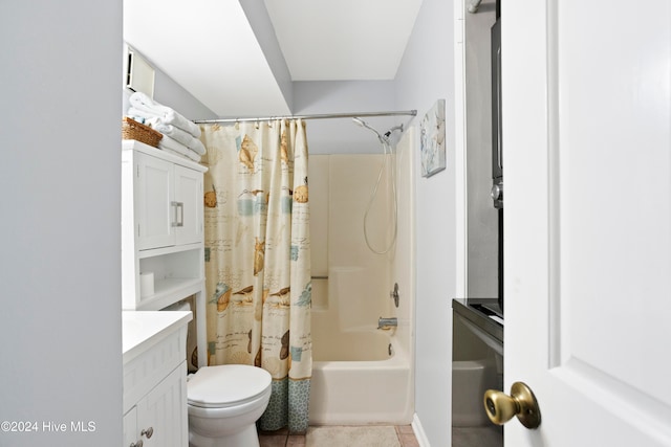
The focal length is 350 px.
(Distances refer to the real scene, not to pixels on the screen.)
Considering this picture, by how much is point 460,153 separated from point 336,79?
2114 mm

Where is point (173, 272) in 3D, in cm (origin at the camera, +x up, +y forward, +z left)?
(-30, 207, 97)

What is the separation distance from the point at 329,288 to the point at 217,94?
1.76 metres

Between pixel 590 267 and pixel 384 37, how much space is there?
242cm

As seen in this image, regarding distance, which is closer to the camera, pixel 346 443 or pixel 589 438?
pixel 589 438

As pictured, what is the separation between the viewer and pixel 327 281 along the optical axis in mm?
3029

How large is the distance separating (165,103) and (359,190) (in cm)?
160

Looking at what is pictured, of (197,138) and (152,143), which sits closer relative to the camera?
(152,143)

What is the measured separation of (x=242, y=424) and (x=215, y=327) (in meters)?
0.71

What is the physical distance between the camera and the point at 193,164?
192cm

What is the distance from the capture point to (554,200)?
466 millimetres

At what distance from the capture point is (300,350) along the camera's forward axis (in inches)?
81.4

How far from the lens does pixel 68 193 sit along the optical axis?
426mm

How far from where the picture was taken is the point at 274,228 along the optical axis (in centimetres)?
214

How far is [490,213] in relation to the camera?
1.29 metres

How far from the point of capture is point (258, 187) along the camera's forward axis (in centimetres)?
217

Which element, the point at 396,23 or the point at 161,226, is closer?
the point at 161,226

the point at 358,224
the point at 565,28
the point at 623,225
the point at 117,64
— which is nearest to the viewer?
the point at 623,225

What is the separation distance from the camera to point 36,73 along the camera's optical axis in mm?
376

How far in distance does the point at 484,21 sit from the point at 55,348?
5.03ft

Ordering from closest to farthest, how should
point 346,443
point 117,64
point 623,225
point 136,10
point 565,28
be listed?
1. point 623,225
2. point 565,28
3. point 117,64
4. point 136,10
5. point 346,443

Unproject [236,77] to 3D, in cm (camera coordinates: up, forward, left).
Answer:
(94, 223, 64)

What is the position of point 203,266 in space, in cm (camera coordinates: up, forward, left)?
(-26, 207, 79)
